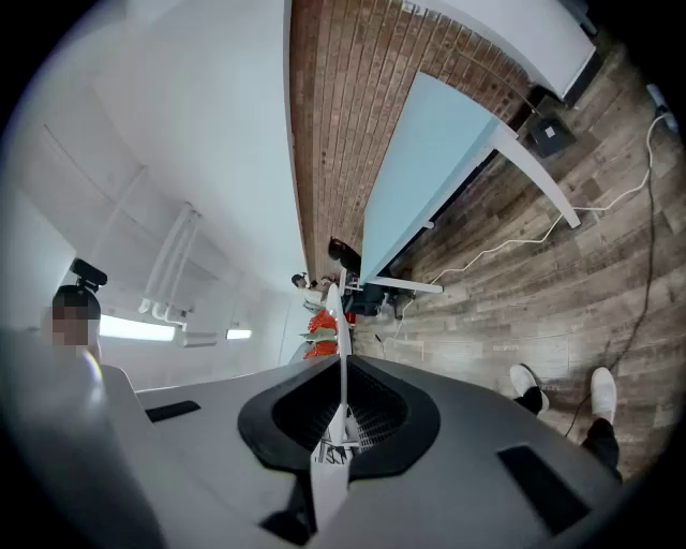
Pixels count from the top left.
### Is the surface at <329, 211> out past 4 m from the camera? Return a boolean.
False

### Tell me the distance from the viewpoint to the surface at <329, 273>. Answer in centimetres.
Around 338 cm.

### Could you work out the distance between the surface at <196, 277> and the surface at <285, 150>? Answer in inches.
Around 93 in.

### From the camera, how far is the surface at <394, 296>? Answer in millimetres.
Around 1927 mm.

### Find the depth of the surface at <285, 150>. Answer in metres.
Around 0.90 m.

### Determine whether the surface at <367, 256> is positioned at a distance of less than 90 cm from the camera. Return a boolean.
False

